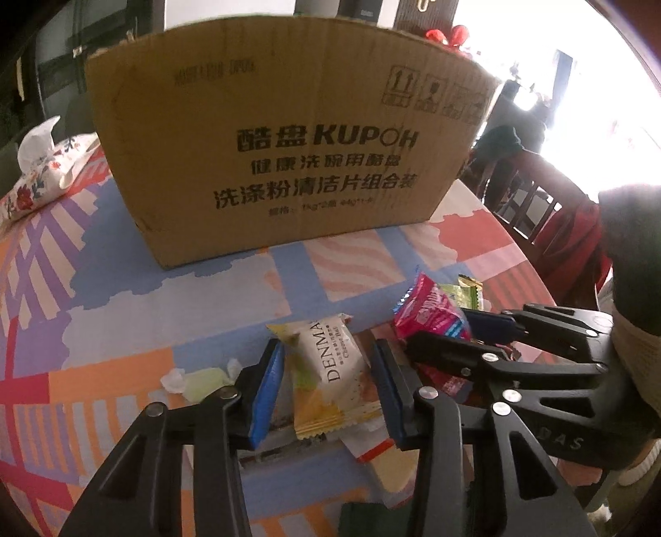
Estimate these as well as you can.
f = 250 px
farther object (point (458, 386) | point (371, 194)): Point (371, 194).
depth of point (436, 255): 0.196 m.
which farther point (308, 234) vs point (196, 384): Point (308, 234).
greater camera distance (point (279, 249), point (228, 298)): Point (279, 249).
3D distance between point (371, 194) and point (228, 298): 0.114 m.
